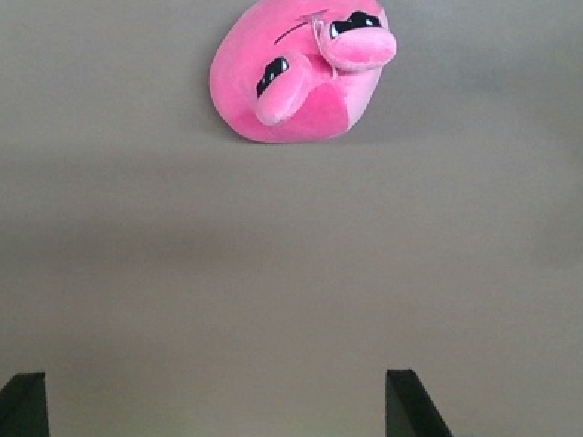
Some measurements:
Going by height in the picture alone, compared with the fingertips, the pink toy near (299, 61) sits higher.
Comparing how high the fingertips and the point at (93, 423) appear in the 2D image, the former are higher.
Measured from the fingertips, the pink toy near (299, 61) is 321 millimeters away.
